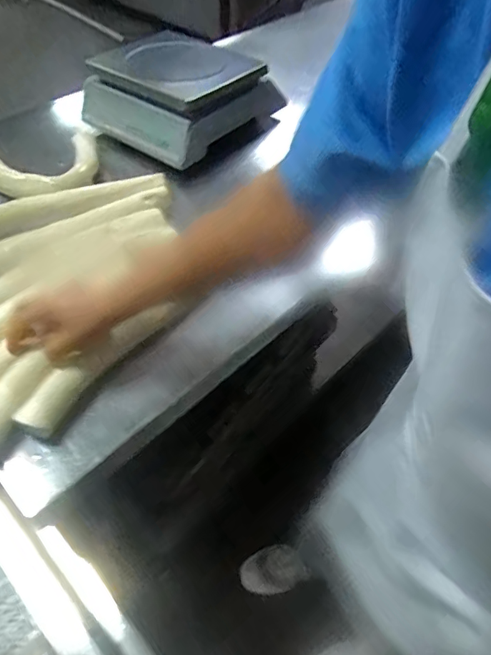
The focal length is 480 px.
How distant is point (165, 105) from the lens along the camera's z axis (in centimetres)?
88.8

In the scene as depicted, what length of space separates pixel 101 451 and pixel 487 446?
1.372 feet

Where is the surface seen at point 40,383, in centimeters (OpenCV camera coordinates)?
(-23.9, 6.5, 56.2)

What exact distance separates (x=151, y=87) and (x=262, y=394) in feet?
2.12

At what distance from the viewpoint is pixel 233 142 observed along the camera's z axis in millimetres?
939

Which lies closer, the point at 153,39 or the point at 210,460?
the point at 210,460

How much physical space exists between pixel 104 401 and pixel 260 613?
839mm

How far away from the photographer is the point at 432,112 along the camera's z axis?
271 millimetres

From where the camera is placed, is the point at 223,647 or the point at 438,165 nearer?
the point at 438,165

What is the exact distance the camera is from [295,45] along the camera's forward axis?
1.74 m

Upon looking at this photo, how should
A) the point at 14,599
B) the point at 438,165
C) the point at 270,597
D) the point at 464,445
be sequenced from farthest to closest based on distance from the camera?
the point at 270,597 → the point at 14,599 → the point at 464,445 → the point at 438,165

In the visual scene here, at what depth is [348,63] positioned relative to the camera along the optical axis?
1.063ft

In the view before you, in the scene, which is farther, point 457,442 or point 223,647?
point 223,647

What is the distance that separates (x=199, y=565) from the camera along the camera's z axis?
1.11m

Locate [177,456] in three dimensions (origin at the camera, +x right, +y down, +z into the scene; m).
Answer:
(-0.111, 0.210, 0.784)

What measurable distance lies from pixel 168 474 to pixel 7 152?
28.46 inches

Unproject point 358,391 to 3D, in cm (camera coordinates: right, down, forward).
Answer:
(30.5, 17.3, 130.2)

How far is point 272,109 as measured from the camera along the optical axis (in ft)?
3.30

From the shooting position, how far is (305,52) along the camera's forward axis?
1.75 metres

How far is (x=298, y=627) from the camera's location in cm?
115.1

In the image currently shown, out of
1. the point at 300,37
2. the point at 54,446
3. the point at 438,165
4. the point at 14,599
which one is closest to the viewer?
the point at 438,165

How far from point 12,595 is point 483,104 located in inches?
21.66

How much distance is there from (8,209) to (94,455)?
1.442 ft
